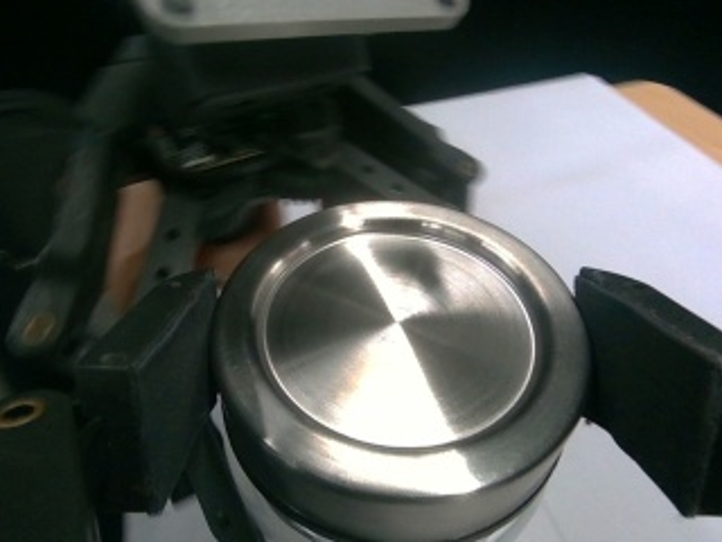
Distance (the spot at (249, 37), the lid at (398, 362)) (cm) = 6.2
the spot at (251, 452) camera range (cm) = 7.6
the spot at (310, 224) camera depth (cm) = 9.8
